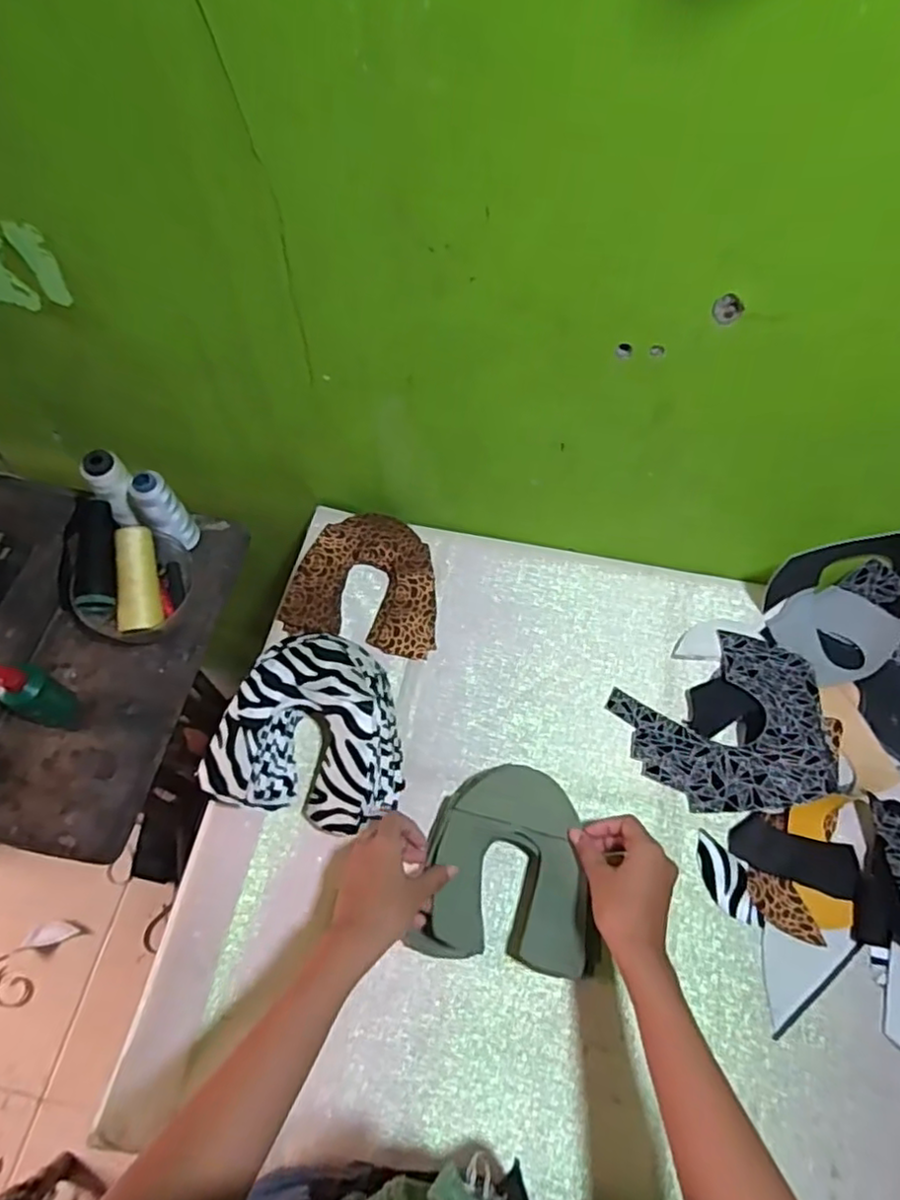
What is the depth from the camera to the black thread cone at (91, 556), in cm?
67.8
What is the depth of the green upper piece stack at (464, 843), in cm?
58.4
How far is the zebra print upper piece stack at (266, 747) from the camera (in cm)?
63.9
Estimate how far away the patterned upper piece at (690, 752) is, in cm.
66.1
